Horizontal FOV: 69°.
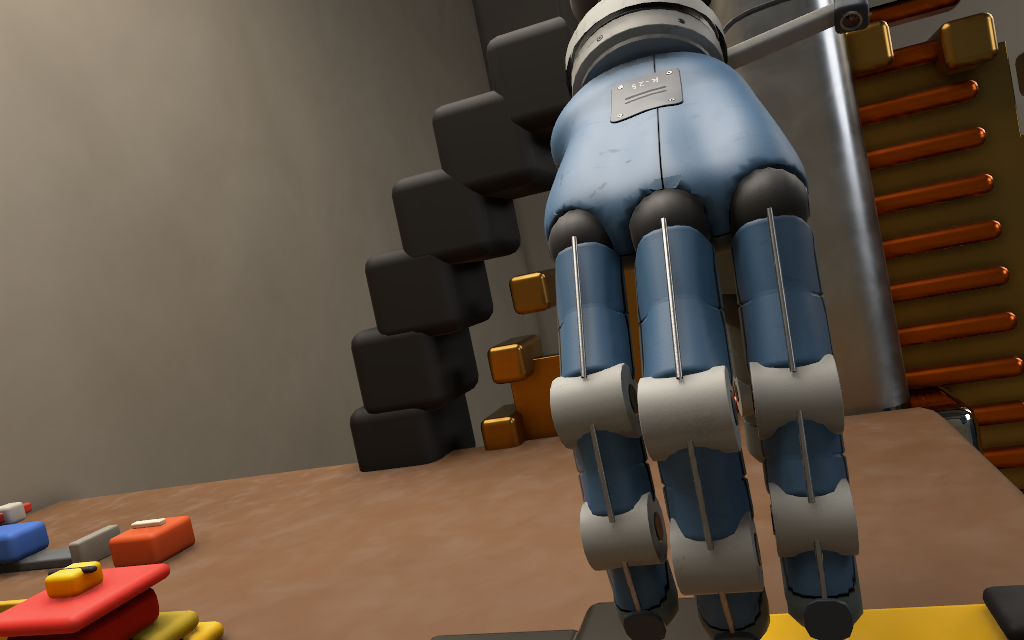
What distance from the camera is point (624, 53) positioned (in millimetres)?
387

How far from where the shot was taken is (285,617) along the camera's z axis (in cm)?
55.8

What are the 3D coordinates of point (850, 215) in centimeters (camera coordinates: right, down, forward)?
(35.2, -10.9, 77.5)

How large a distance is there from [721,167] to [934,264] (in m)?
0.671

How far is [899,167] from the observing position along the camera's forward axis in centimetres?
82.4

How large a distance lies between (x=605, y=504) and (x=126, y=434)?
1.372 metres

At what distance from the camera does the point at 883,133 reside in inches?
32.46

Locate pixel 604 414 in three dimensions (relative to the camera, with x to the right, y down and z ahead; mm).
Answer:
(31, 32, 252)

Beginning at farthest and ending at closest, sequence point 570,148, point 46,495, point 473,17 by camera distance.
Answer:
point 473,17
point 46,495
point 570,148

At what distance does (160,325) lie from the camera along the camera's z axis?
4.973 feet

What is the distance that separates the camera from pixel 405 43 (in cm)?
299.4

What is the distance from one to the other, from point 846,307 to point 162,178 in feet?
4.578

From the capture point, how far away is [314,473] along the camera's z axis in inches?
41.37

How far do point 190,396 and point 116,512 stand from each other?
52.1 cm

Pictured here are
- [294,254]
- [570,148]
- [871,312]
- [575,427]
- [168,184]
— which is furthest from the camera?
[294,254]

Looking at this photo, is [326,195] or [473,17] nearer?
[326,195]

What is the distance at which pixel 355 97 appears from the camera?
2.502 metres

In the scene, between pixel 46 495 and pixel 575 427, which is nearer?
pixel 575 427

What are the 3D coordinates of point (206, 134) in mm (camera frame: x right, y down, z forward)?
(-719, -436, 1753)

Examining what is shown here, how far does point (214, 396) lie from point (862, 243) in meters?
1.346

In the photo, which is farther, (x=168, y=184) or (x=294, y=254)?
(x=294, y=254)

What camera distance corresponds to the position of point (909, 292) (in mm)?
819

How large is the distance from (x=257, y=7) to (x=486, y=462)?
167.5cm
